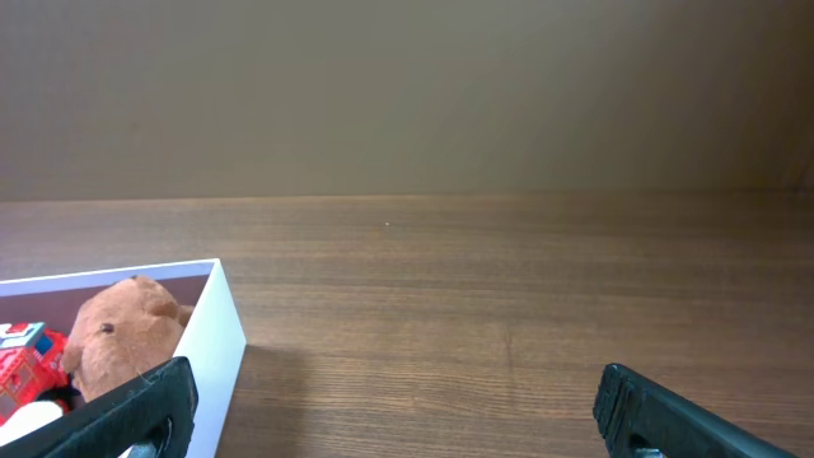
Question: how far do I still have to push forward to be even with the brown plush seen at (131,318)
Use cm.
Answer: Approximately 13.4 centimeters.

Question: Is the gap between the fingertips and the red toy fire truck seen at (32,344) smaller than 76 centimeters? Yes or no?
Answer: Yes.

Question: How far should the hand move laterally to line up with the brown plush seen at (131,318)? Use cm.
Answer: 16.9 centimeters to the left.

